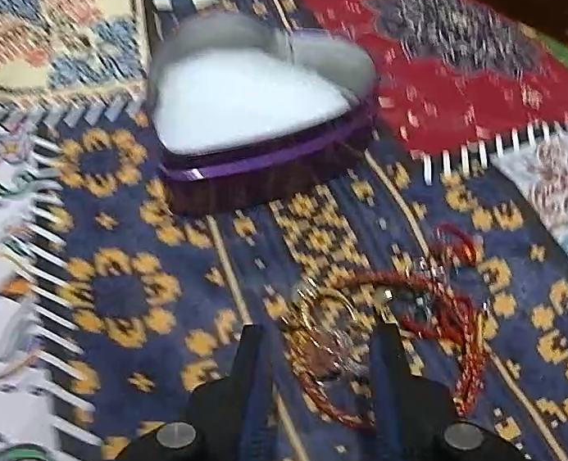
The 3D distance between the surface at (27, 337) and the surface at (556, 80) comes to 302 millimetres.
The Euclidean distance from the surface at (24, 62) to the surface at (171, 45) measures 88 millimetres.
The surface at (479, 159) has a depth from the camera of 214 millimetres.
The camera is separated from the surface at (556, 80) by 265 millimetres.
The surface at (171, 45) sits 219 millimetres from the camera.
